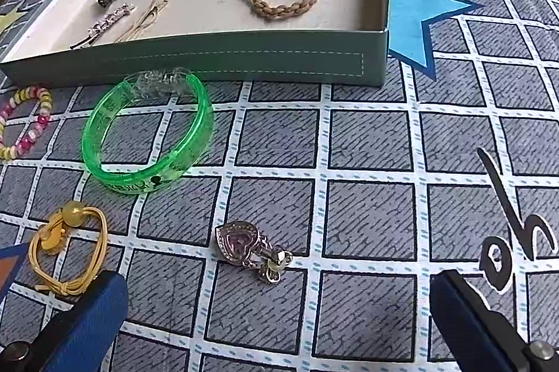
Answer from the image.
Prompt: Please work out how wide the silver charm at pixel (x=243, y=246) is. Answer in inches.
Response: Roughly 0.6 inches.

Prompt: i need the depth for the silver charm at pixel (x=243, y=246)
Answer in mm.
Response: Around 143 millimeters.

